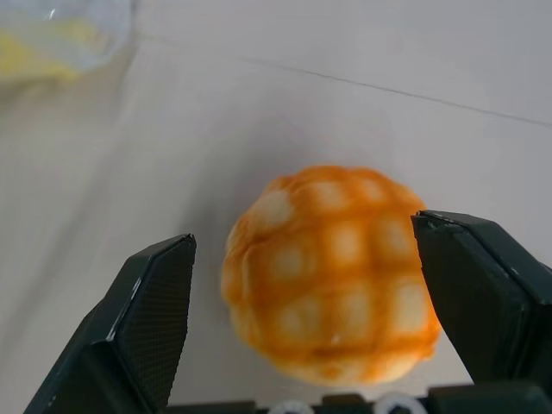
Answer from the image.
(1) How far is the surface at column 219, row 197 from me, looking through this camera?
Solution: 0.161 m.
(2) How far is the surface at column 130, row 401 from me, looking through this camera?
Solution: 0.063 m.
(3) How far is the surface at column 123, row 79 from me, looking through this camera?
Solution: 0.180 m.
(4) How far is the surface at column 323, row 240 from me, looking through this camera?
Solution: 0.107 m.
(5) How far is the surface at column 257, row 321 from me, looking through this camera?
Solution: 0.106 m.
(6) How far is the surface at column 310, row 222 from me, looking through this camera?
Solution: 0.109 m.
